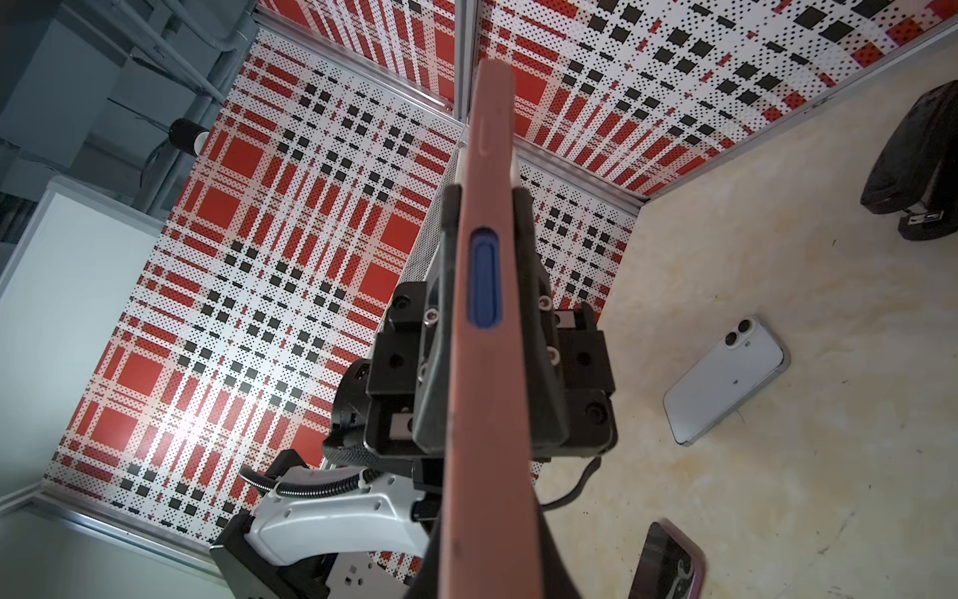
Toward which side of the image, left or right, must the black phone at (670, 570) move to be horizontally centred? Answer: Left.
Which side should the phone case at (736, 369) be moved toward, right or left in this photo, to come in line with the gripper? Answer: Left.
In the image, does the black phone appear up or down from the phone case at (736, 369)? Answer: Down.
